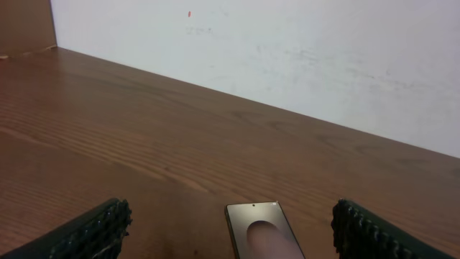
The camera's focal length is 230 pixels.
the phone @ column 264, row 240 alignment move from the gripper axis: 4cm right, 16cm down
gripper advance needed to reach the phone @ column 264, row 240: 11cm
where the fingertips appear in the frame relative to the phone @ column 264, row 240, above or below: above
